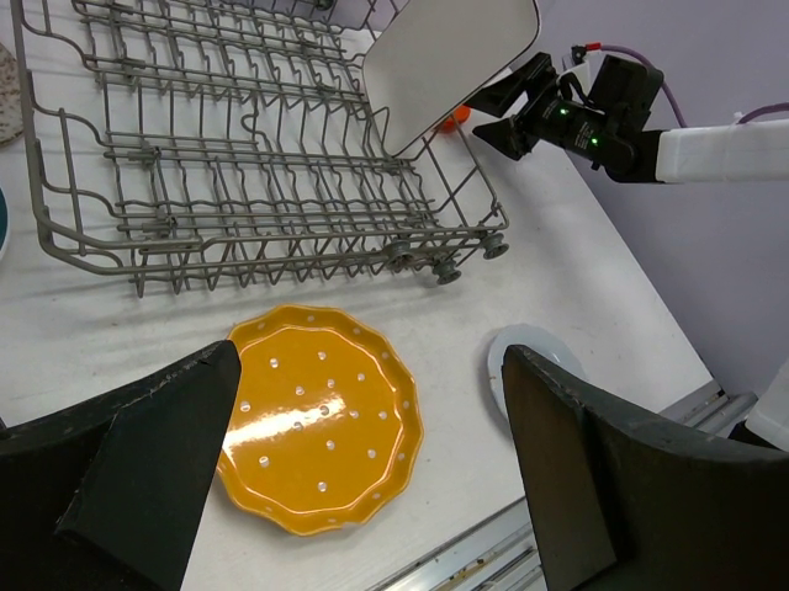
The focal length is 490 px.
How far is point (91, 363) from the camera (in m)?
0.365
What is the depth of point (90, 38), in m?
0.502
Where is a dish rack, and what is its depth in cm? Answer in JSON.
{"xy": [217, 154], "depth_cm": 50.9}
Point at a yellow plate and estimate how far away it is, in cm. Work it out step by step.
Position in the image: (324, 436)
Edges: (313, 533), (332, 309)
Size in the image = √((332 − 313)² + (533 − 309)²) = 225 px
Actual size ≈ 19.3 cm
Distance from the camera = focal length × actual size ÷ size in the image = 490 × 19.3 ÷ 225 = 42.0 cm
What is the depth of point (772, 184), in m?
0.674
